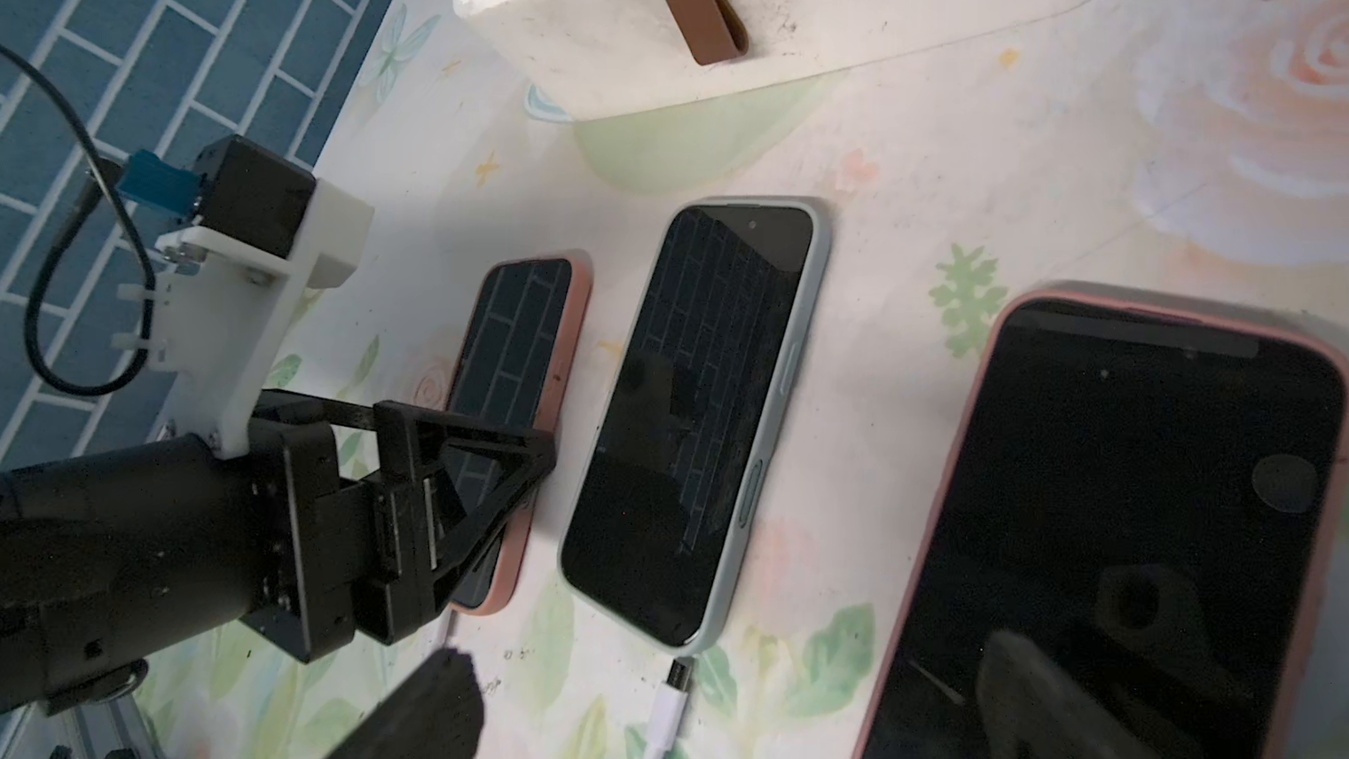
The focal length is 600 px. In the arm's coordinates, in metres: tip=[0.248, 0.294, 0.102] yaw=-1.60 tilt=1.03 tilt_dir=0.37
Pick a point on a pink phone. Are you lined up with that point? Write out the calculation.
Pink phone: at (1141, 496)
Going straight down, the gripper lands at: (889, 656)
Offset right in the image ≈ 0.064 m
Offset up in the image ≈ 0.033 m
Image right, in the arm's axes = (cos(yaw), sin(yaw)) = (cos(-1.60), sin(-1.60)) = (-0.029, -1.000)
Image up, in the arm's axes = (-sin(yaw), cos(yaw)) = (1.000, -0.029)
Move = offset right × image right + offset up × image up = 0.064 × (-0.029, -1.000) + 0.033 × (1.000, -0.029) = (0.031, -0.065) m
Goal = tip + move = (0.248, 0.294) + (0.031, -0.065) = (0.279, 0.229) m
Distance to move = √(0.031² + (-0.065)²) = 0.072 m
Lined up (within 0.02 m)? 0.072 ≥ 0.02, so no
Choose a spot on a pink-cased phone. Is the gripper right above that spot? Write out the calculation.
Pink-cased phone: at (1164, 311)
Going straight down, the gripper lands at: (889, 656)
Offset right in the image ≈ 0.080 m
Offset up in the image ≈ 0.073 m
Image right, in the arm's axes = (cos(yaw), sin(yaw)) = (cos(-1.60), sin(-1.60)) = (-0.029, -1.000)
Image up, in the arm's axes = (-sin(yaw), cos(yaw)) = (1.000, -0.029)
Move = offset right × image right + offset up × image up = 0.080 × (-0.029, -1.000) + 0.073 × (1.000, -0.029) = (0.071, -0.082) m
Goal = tip + move = (0.248, 0.294) + (0.071, -0.082) = (0.319, 0.212) m
Distance to move = √(0.071² + (-0.082)²) = 0.108 m
Lined up (within 0.02 m)? 0.108 ≥ 0.02, so no
